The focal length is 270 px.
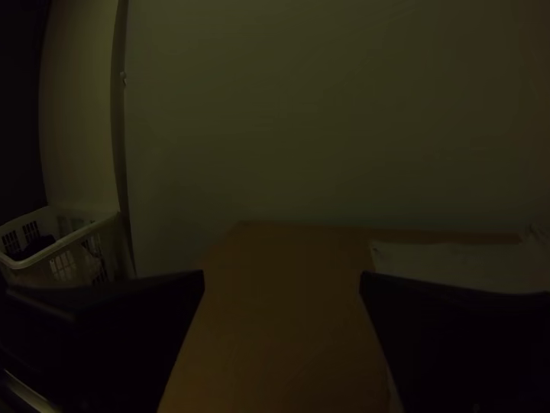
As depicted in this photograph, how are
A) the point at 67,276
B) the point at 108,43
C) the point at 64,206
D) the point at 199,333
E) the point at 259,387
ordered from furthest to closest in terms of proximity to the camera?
1. the point at 64,206
2. the point at 108,43
3. the point at 67,276
4. the point at 199,333
5. the point at 259,387

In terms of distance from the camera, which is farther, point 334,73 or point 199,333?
point 334,73

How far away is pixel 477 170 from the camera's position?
485mm

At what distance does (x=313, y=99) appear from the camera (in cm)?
53.2

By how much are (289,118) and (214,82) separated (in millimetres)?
203

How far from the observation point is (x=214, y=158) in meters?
0.613

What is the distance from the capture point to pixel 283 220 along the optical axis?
2.017 feet

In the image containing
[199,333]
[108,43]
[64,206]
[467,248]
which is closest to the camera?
[199,333]

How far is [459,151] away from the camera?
48.6 cm

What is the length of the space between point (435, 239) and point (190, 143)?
0.591 metres

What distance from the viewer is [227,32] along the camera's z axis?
20.67 inches

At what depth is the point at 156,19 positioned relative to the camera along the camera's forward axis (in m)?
0.544

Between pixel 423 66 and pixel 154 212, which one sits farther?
pixel 154 212

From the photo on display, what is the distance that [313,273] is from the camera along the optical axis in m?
0.361

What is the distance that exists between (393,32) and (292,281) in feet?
1.812

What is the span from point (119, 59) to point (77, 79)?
0.758ft

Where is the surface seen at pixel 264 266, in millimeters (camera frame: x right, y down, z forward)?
(-15, 89, 384)

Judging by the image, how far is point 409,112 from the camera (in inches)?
19.42

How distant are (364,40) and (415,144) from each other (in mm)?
257

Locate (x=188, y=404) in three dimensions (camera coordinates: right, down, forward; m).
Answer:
(-0.072, 0.160, 0.161)

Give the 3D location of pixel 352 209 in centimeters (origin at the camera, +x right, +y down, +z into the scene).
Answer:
(17.3, 0.6, 57.6)

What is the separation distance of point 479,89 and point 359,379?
0.634 metres
